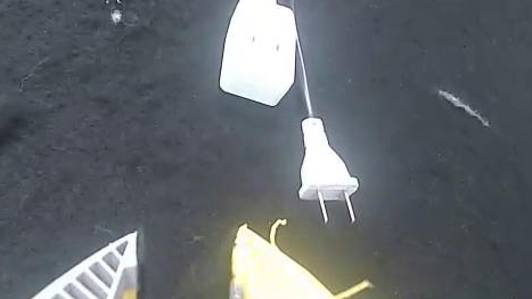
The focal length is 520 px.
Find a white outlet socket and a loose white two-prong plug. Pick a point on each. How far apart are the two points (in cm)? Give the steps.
White outlet socket: pixel (259, 48), depth: about 23.2 cm
Loose white two-prong plug: pixel (325, 171), depth: about 22.3 cm
Difference across the image: about 6.1 cm
Depth difference = 23.2 - 22.3 = 0.9 cm
Total distance = sqrt(difference across the image^2 + depth difference^2) = sqrt(6.1^2 + 0.9^2) = 6.2 cm
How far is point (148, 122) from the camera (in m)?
0.226
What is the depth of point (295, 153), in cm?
23.9
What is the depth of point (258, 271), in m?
0.121
